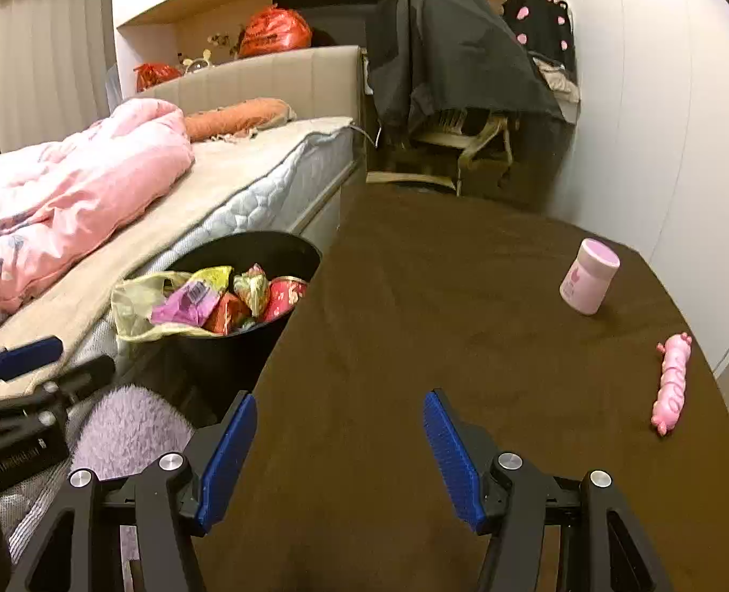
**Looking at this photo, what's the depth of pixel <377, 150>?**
1.585 metres

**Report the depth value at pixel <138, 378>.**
0.321 metres

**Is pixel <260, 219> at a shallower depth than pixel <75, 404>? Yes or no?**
no

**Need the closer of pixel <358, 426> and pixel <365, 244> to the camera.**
pixel <358, 426>

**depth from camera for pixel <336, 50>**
1.085 metres

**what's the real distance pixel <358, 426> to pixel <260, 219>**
0.470 metres

